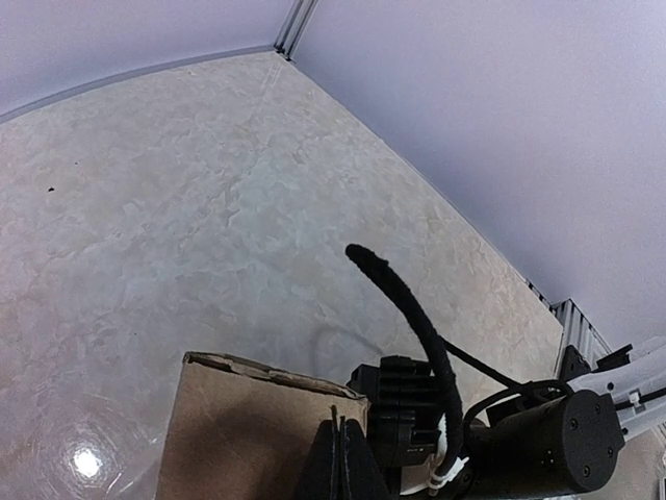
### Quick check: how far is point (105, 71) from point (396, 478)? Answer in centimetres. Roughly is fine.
Straight line: 56 centimetres.

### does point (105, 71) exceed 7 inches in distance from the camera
Yes

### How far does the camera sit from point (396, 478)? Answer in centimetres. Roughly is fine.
Estimated at 16 centimetres.

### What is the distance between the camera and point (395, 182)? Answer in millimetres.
Maybe 521 millimetres.

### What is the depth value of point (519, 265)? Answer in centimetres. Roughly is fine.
It's 61 centimetres away.

